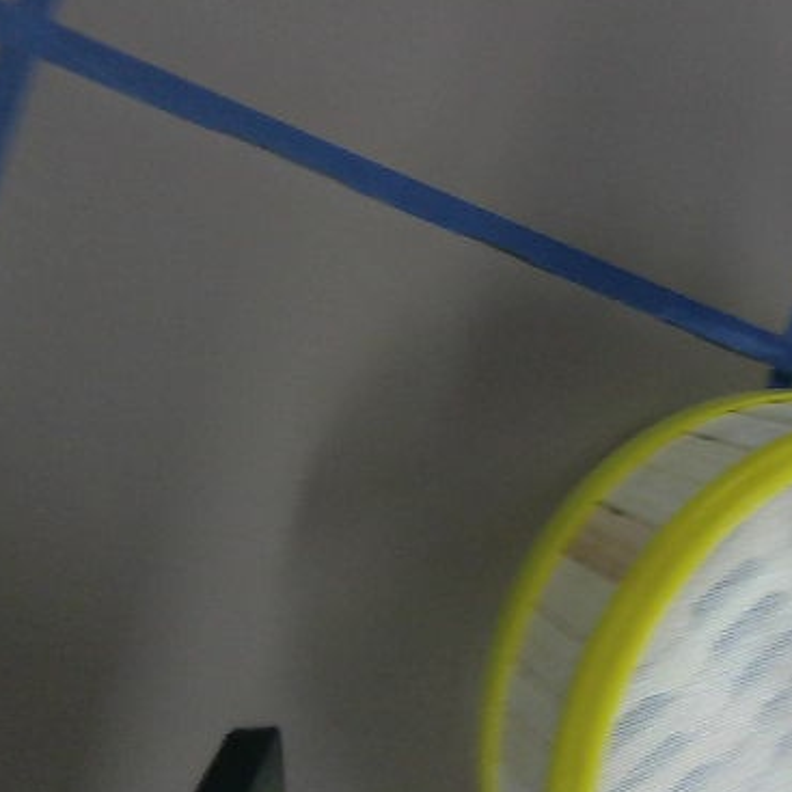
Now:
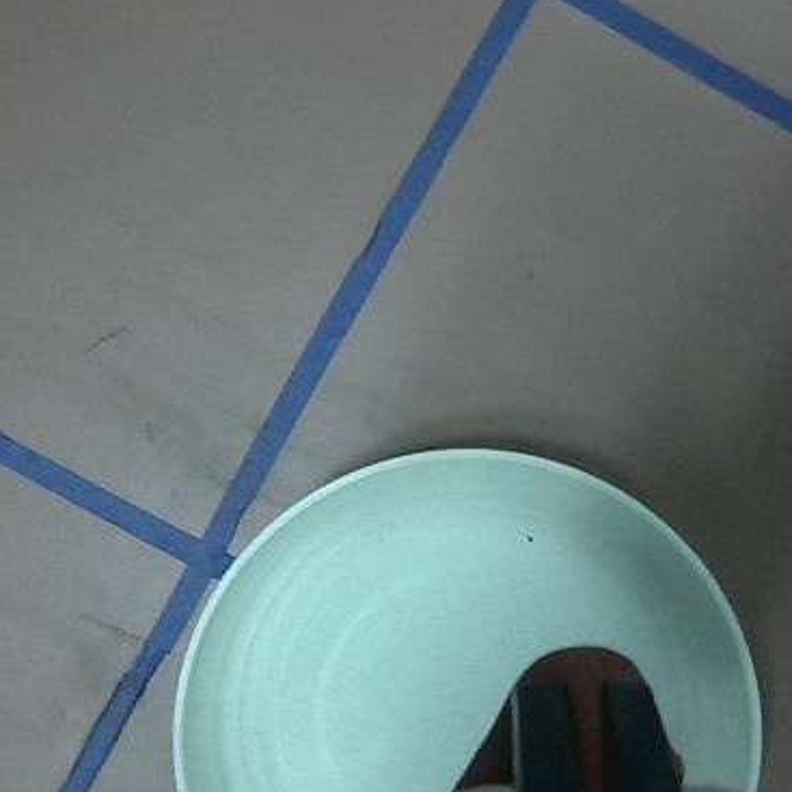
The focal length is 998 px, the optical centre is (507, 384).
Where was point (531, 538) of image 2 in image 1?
out of view
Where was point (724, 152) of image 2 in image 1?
out of view
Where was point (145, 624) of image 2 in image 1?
out of view
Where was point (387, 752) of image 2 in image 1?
out of view
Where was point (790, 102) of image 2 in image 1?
out of view
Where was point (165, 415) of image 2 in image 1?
out of view
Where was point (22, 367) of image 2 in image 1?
out of view
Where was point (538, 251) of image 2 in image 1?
out of view
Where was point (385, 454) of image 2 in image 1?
out of view
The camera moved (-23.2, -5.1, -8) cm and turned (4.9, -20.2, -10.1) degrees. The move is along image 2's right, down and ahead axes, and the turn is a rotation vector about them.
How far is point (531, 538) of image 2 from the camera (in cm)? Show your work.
Same point in image 1: out of view, so can't triangulate
Depth by eye ≈ 36.1 cm
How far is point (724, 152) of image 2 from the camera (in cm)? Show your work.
Same point in image 1: out of view, so can't triangulate
Depth by eye ≈ 35.8 cm
